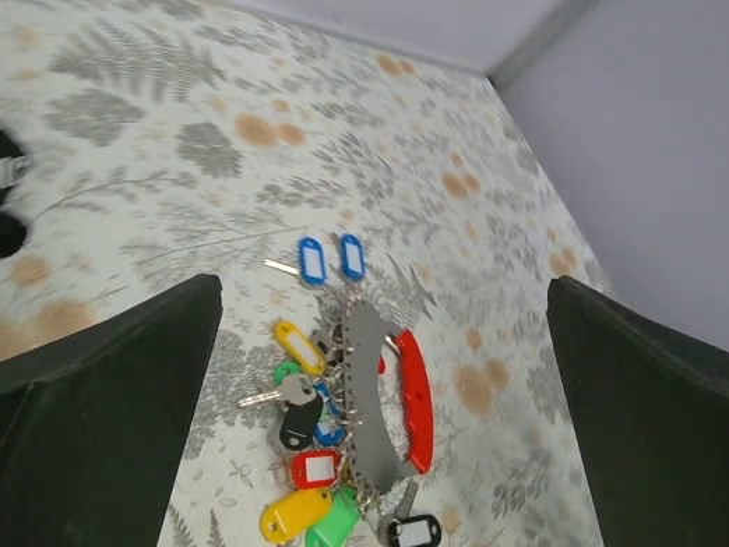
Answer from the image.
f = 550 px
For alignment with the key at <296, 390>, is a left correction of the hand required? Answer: yep
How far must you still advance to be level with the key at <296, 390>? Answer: 69mm or so.
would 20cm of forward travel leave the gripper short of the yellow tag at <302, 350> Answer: nope
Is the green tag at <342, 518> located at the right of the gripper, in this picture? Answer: nope
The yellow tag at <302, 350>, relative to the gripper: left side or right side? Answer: From what I can see, left.
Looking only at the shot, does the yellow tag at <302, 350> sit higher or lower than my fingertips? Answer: The yellow tag at <302, 350> is lower in the shot.
